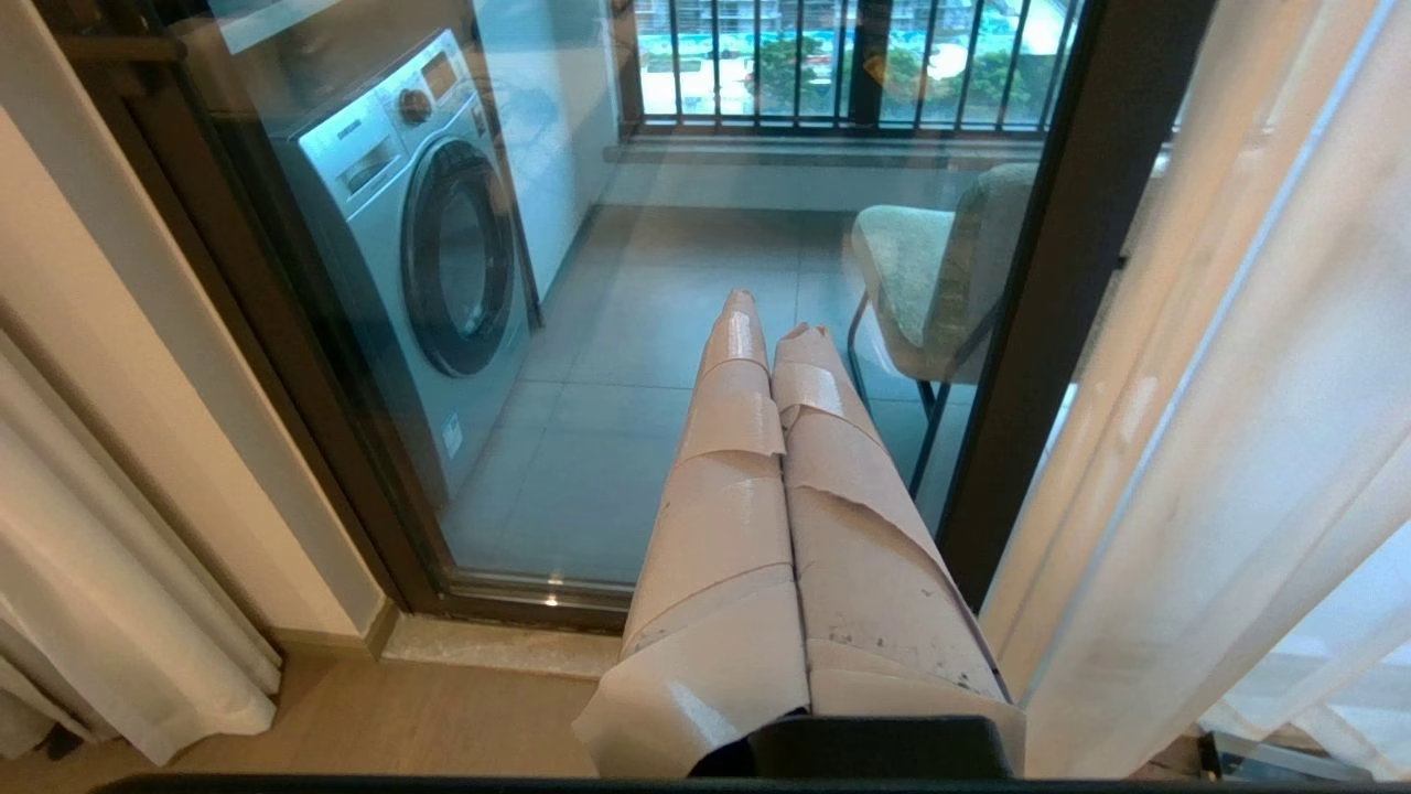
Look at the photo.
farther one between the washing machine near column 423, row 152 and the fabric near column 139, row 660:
The fabric.
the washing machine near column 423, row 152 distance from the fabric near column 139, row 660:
86 centimetres.
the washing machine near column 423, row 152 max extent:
46 centimetres.
